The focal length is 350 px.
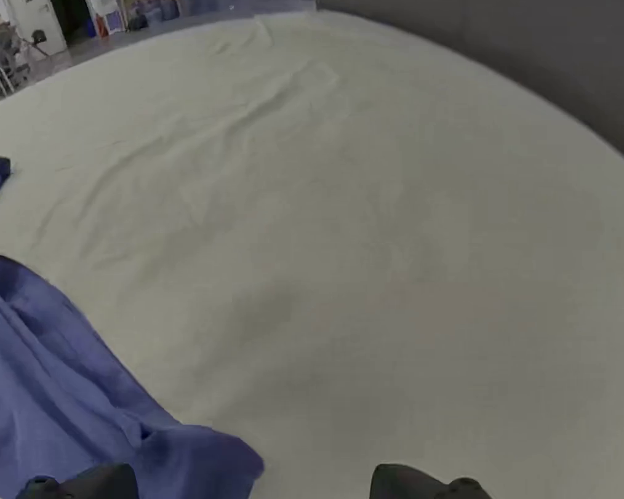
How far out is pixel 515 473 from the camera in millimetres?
147

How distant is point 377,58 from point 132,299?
2.016 ft

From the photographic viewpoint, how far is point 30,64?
4.207m

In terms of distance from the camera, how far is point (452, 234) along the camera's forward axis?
0.892ft

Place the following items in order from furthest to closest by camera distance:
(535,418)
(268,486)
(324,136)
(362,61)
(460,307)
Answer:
(362,61)
(324,136)
(460,307)
(535,418)
(268,486)

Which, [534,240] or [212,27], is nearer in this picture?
[534,240]

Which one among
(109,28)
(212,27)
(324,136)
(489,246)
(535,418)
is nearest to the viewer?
(535,418)

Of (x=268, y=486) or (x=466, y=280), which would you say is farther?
(x=466, y=280)

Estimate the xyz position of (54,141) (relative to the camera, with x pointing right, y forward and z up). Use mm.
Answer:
(-381, 430, 190)

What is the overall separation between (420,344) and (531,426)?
88mm

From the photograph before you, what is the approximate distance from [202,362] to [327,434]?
0.083 meters

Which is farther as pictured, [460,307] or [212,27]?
[212,27]

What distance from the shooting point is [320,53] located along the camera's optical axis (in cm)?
62.7

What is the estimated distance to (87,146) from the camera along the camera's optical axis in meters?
0.396

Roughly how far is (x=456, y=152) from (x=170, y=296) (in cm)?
32.3

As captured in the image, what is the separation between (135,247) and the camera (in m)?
0.255

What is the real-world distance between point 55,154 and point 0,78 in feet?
16.621

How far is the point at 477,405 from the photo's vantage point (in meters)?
0.176

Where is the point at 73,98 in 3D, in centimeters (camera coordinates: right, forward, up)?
(-47.0, 58.2, 34.5)

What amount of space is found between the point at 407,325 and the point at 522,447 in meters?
0.104

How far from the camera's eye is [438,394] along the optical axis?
181mm

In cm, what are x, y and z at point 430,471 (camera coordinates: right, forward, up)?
(6.6, 15.0, -10.9)

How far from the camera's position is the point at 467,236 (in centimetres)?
27.2
